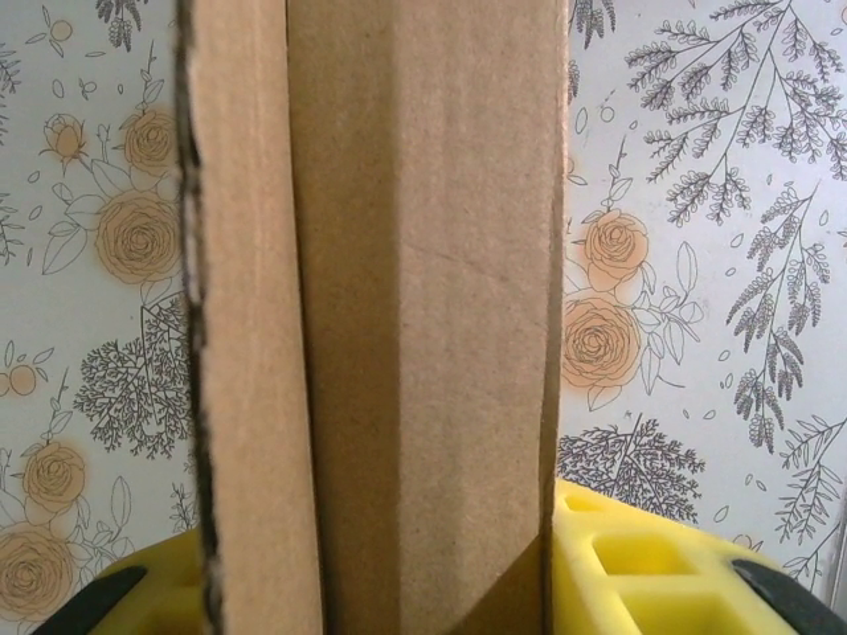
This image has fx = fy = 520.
Give the straight-line distance between the cardboard located at [425, 106] and the tool tip.
(1) 13 cm
(2) 24 cm
(3) 7 cm
-> (3)
